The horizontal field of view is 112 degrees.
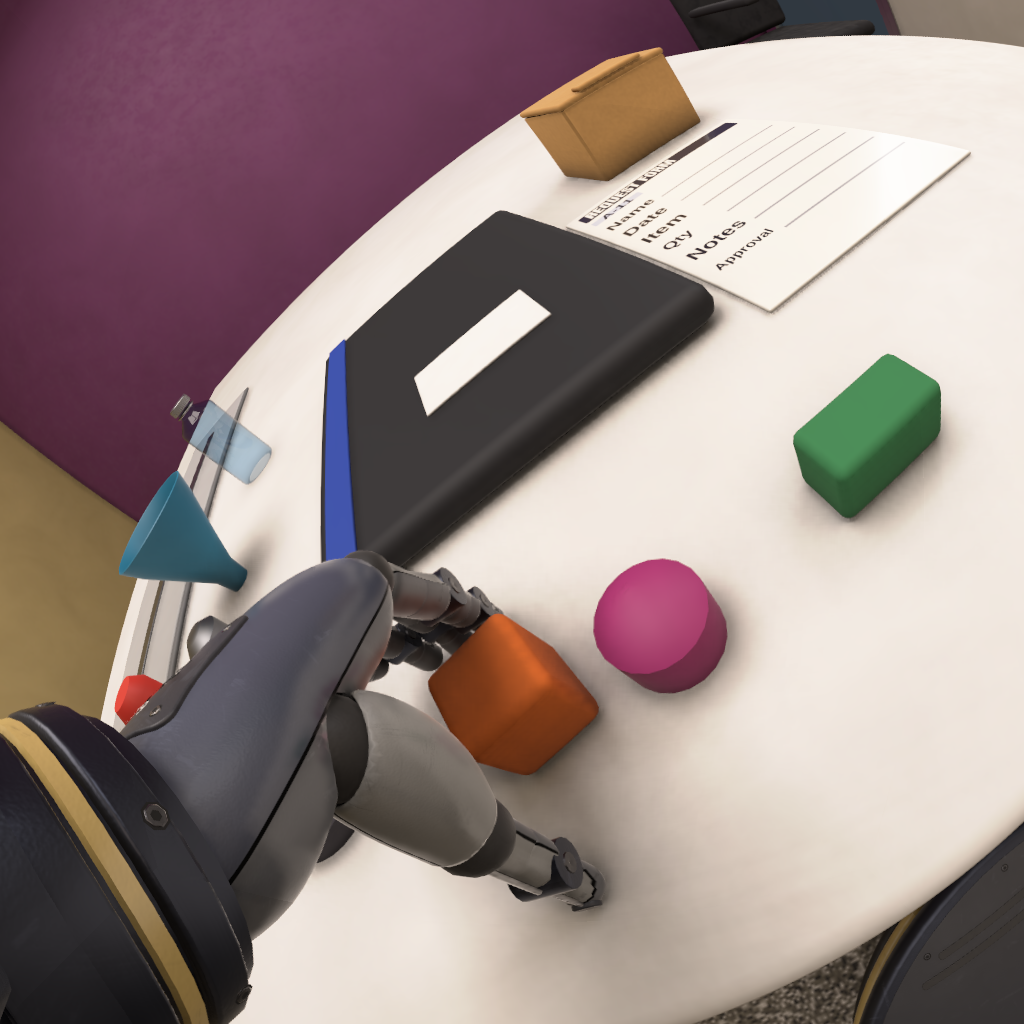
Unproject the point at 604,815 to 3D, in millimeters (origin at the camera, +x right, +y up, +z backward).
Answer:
(31, -101, -153)

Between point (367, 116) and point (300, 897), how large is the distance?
2.294 m

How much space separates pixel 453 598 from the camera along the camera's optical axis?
176mm

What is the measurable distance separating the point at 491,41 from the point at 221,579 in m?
2.258

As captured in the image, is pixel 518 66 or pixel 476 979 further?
pixel 518 66

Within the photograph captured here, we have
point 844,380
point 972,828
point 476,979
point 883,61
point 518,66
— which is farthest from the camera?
point 518,66

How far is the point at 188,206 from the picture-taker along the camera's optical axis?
158.3 centimetres

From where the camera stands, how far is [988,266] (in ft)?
0.515

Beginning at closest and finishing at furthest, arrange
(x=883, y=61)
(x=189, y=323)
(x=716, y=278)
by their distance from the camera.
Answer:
(x=716, y=278) → (x=883, y=61) → (x=189, y=323)

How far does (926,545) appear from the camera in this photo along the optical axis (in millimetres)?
134

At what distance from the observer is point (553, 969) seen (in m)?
0.127

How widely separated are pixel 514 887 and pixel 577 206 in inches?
21.13

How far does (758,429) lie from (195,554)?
0.413m

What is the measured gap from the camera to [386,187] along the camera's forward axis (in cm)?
181.3

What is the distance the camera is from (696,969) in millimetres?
105

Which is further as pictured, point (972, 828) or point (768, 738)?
point (768, 738)

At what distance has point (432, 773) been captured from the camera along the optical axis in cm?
9.2

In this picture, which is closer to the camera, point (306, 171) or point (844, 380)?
point (844, 380)

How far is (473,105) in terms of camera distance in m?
1.685

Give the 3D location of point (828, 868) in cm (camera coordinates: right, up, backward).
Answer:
(8.8, -9.9, -10.3)

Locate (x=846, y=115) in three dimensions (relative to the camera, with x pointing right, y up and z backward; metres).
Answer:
(0.284, 0.336, -0.289)

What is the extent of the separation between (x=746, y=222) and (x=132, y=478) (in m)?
2.821

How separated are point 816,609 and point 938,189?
10.87 inches
